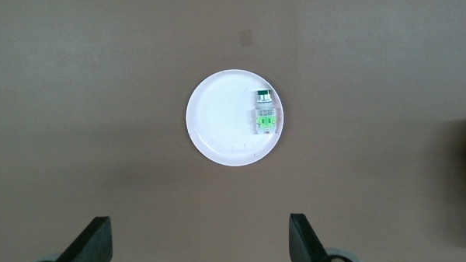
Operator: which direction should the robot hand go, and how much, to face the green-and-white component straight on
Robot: 0.088 m to the right, then 0.019 m up
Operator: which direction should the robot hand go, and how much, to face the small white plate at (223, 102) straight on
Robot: 0.013 m to the right, then 0.036 m up
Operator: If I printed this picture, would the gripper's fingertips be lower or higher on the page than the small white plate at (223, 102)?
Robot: lower
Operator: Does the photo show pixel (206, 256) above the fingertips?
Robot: no
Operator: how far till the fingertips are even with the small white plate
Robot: around 0.423 m
